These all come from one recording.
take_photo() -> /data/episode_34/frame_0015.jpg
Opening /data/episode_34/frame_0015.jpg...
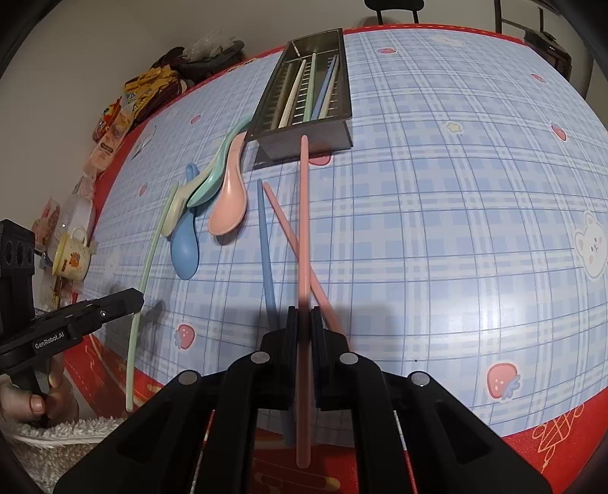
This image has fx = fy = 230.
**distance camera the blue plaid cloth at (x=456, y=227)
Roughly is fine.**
14cm

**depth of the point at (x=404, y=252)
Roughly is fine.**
15cm

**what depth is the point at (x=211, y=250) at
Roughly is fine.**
21cm

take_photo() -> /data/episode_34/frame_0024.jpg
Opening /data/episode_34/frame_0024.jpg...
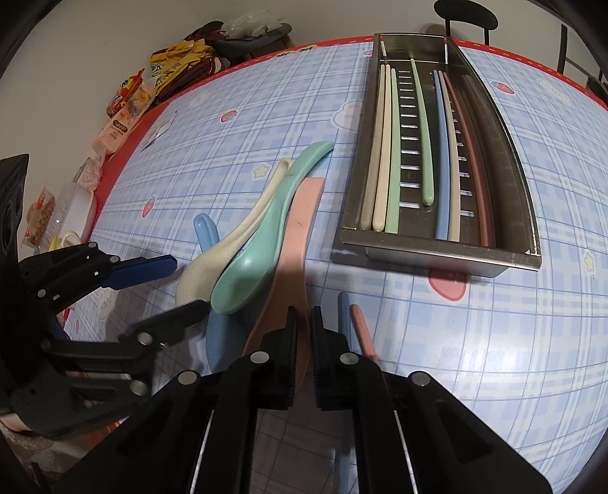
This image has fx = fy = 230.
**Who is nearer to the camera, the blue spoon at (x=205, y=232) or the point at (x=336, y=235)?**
The point at (x=336, y=235)

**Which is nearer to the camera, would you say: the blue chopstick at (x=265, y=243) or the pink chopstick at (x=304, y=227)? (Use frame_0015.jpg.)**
The pink chopstick

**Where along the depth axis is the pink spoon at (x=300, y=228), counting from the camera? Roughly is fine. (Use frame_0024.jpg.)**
14cm

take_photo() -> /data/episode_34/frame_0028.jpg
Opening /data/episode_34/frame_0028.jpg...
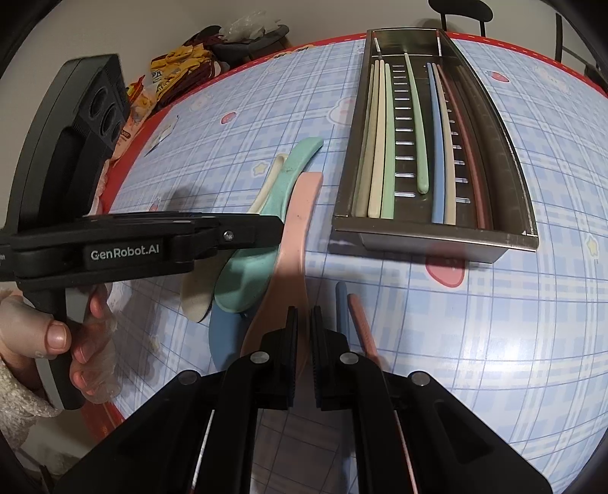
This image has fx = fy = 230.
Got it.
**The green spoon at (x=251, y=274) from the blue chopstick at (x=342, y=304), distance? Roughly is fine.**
6cm

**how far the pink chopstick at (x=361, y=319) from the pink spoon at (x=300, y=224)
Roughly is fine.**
7cm

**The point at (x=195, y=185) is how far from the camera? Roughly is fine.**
24cm

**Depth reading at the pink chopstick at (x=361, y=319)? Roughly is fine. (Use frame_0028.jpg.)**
12cm

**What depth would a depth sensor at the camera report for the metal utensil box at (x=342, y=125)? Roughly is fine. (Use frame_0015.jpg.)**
17cm

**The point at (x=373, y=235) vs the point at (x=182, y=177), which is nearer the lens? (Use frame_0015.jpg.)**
The point at (x=373, y=235)

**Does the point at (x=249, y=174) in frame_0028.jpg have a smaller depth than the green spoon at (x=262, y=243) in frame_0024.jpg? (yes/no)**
No

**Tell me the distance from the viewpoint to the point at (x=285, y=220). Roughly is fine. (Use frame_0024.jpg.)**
15cm

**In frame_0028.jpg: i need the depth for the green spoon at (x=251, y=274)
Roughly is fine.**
14cm

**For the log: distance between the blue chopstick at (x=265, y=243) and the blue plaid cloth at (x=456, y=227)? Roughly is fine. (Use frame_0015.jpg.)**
15cm

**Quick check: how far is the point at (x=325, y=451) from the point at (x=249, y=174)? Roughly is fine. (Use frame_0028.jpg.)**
22cm

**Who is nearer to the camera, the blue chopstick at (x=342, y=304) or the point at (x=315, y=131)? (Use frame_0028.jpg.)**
The blue chopstick at (x=342, y=304)

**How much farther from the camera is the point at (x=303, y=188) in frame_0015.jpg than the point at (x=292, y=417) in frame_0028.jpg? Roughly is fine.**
5cm

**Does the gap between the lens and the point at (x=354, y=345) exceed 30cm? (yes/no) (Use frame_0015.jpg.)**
No

